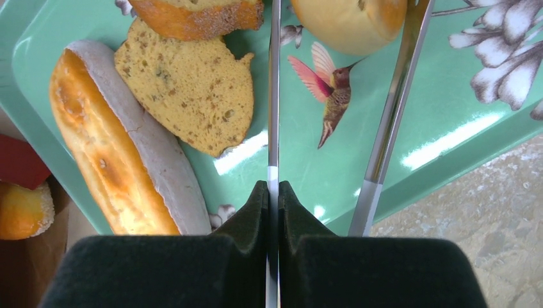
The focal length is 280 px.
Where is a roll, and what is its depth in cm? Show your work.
Location: (22, 208)
Edges: (26, 188), (27, 237)
Span in the image = sqrt((27 - 26)**2 + (237 - 188)**2) = 49 px
Actual span ~ 4.3 cm
Distance = focal length * actual span / span in the image = 280 * 4.3 / 49 = 24.6 cm
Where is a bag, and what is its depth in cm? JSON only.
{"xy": [20, 163], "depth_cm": 24.1}
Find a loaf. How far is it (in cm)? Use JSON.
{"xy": [115, 154], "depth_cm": 19.2}
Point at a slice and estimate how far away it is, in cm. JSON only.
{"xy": [191, 102], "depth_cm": 19.1}
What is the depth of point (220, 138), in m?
0.192
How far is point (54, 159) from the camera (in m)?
0.250
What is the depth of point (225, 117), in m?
0.188
